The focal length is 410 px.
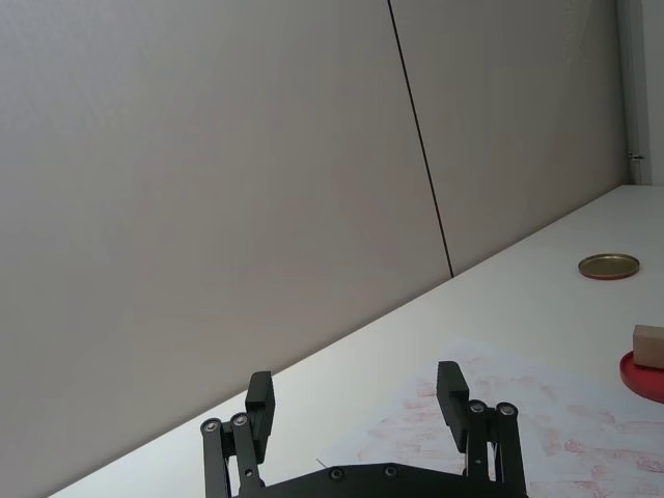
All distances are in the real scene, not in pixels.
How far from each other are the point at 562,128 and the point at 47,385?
0.845 m

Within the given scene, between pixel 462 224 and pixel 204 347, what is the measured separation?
420 millimetres

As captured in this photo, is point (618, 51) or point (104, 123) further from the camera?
point (618, 51)

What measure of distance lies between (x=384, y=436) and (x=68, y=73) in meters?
0.446

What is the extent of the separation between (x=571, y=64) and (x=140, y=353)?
0.814 m

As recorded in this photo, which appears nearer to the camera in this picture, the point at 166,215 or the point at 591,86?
the point at 166,215

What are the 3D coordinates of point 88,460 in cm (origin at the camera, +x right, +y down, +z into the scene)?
(-26.1, 22.5, 43.5)

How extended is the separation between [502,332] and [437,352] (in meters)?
0.078

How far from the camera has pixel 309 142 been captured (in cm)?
50.4

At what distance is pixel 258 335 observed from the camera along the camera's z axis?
19.97 inches

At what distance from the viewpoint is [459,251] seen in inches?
25.41

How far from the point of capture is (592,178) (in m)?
0.786

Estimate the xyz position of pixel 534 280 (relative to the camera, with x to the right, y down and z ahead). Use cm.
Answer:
(27.8, 4.1, 55.4)

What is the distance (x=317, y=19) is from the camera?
0.488m

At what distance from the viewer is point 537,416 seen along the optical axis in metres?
0.339

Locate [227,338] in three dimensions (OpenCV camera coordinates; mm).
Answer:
(-124, 105, 489)

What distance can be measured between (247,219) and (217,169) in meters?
0.066

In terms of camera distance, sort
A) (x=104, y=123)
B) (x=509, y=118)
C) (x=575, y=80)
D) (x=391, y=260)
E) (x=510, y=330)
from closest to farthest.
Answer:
1. (x=104, y=123)
2. (x=510, y=330)
3. (x=391, y=260)
4. (x=509, y=118)
5. (x=575, y=80)

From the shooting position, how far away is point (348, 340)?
0.543 metres

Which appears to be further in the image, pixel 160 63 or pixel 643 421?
pixel 160 63

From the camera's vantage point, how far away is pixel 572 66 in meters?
0.713

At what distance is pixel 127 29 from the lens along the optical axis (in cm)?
40.0

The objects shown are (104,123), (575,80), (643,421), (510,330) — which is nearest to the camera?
(643,421)
